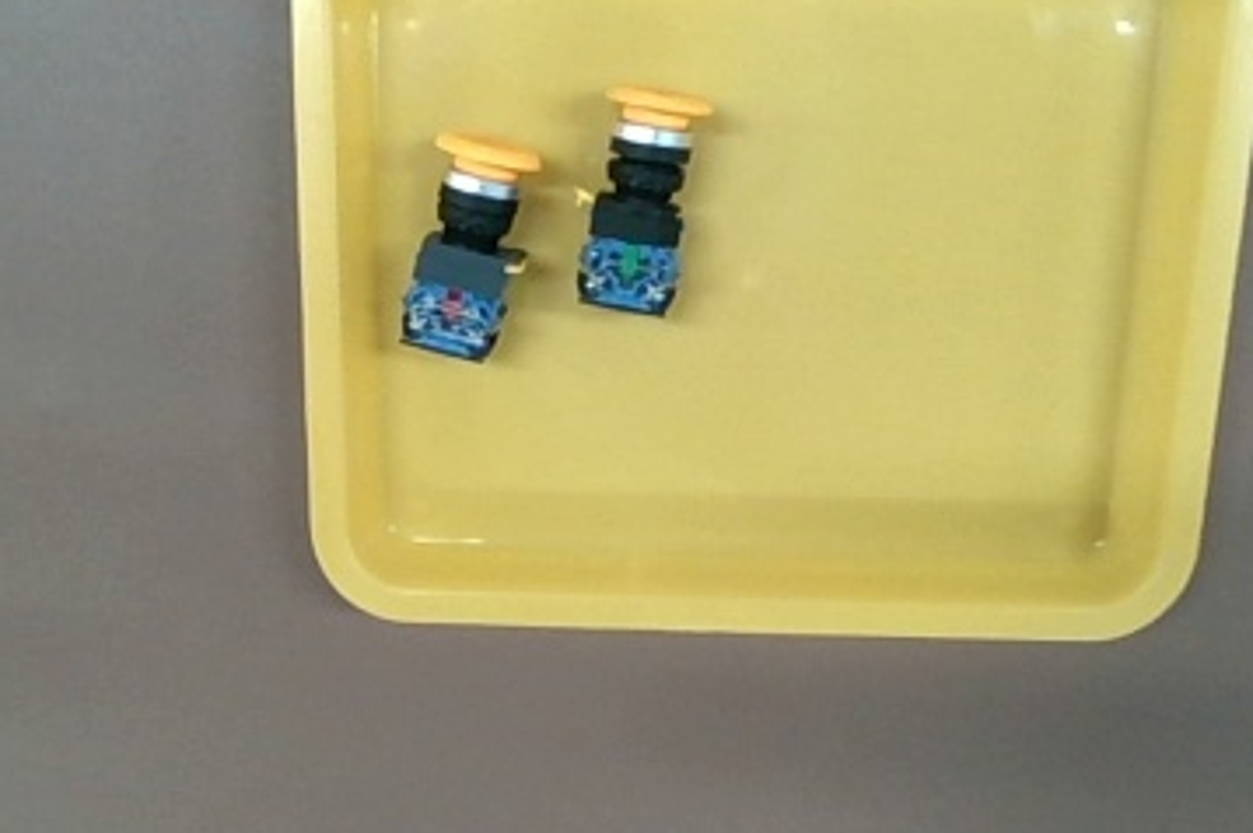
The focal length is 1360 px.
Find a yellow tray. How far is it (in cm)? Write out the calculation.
Pixel: (918, 411)
Edge pixels: (302, 264), (1233, 264)
Size in the image = 1233 - 302 = 931 px
Physical size ~ 33.4 cm
Depth = focal length * physical size / size in the image = 1360 * 33.4 / 931 = 48.8 cm
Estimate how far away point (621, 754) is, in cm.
56.9
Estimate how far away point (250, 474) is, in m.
0.551
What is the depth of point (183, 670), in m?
0.576
